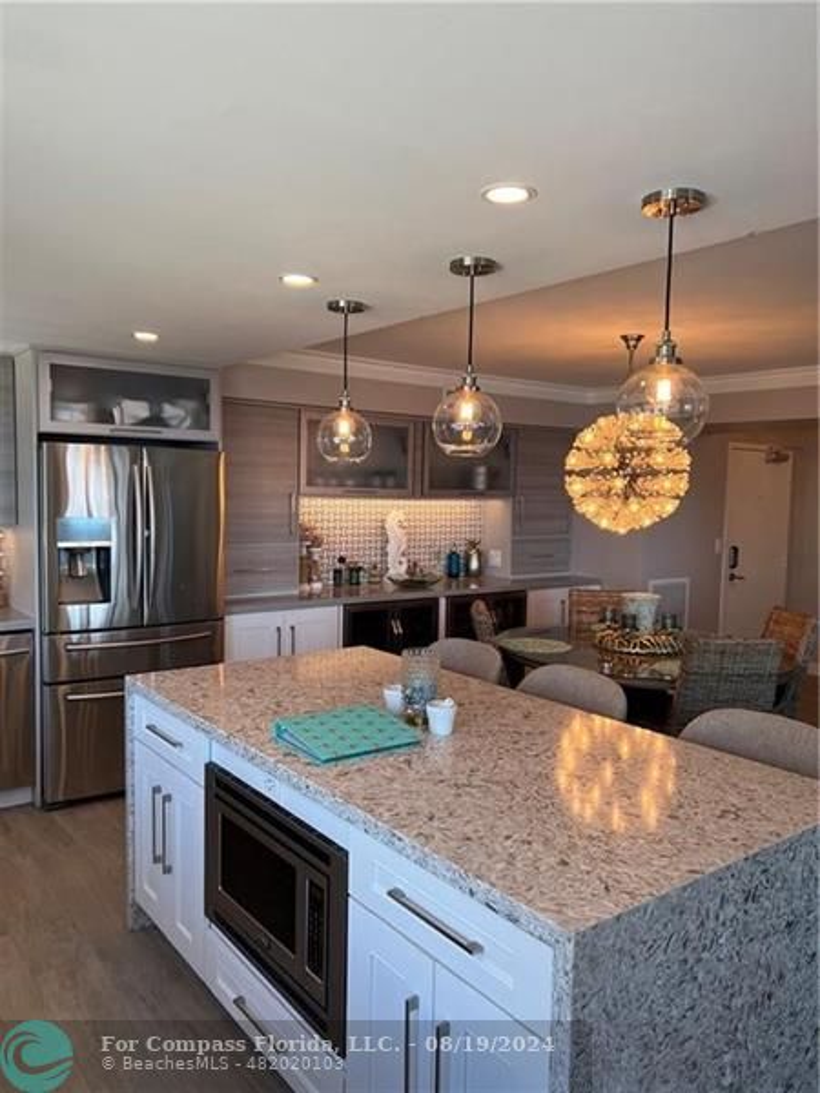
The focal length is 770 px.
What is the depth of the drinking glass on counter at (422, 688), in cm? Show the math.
Endpoints: (420, 648), (417, 726)
Real size ≈ 23.8 cm
Apparent size = √((420 - 417)² + (726 - 648)²) = 78 px
Depth = focal length · real size / apparent size = 770 · 23.8 / 78 = 234.9 cm
